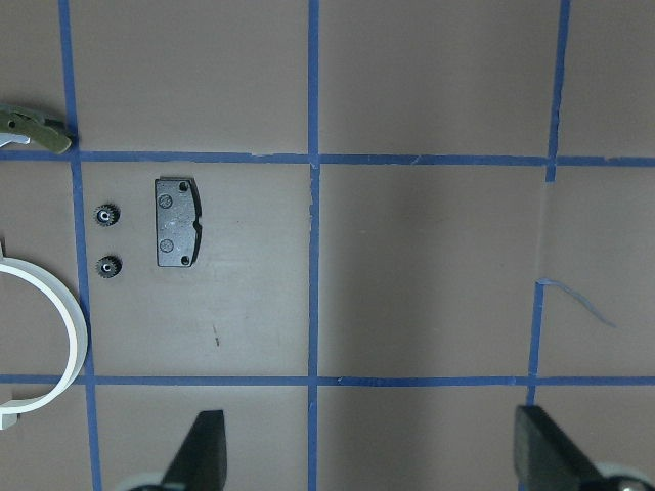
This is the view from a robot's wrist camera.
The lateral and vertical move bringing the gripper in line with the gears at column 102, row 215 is 24 cm left and 6 cm up.
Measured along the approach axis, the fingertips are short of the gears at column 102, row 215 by 32 cm.
